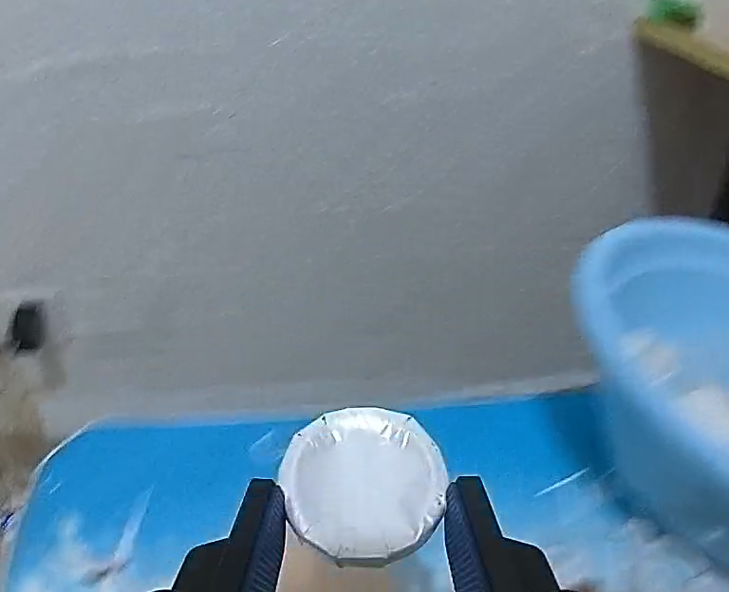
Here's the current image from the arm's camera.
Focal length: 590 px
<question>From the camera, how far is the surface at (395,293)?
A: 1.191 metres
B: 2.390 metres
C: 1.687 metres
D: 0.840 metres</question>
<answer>D</answer>
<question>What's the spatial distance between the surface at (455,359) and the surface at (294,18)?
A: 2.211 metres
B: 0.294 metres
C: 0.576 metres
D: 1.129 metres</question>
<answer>C</answer>
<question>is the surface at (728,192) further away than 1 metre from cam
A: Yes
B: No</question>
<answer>B</answer>
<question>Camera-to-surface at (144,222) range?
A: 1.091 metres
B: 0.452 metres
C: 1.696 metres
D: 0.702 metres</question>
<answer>D</answer>
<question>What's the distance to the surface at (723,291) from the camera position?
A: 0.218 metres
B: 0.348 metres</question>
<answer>B</answer>
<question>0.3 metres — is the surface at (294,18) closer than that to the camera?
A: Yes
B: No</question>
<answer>B</answer>
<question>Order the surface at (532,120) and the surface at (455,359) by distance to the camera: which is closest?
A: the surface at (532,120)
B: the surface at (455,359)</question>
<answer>A</answer>
